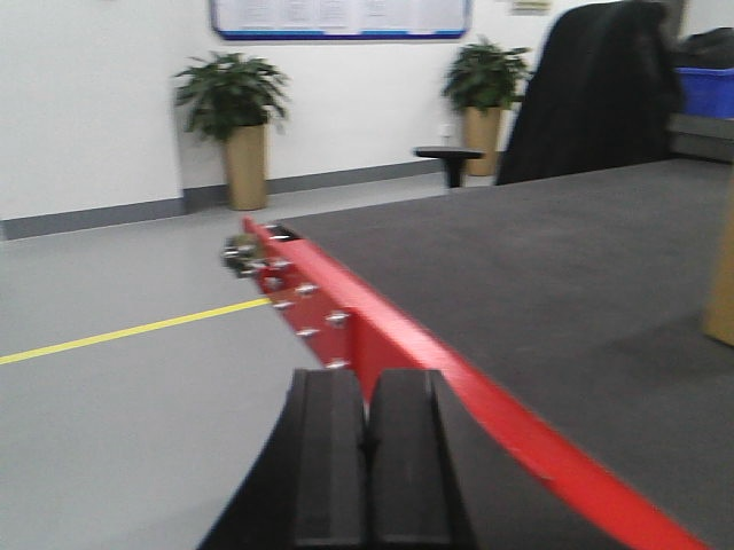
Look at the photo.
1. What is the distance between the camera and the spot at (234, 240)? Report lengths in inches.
approximately 30.4 inches
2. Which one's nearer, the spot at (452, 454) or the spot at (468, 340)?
the spot at (452, 454)
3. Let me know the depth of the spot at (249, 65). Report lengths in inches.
approximately 121.3 inches
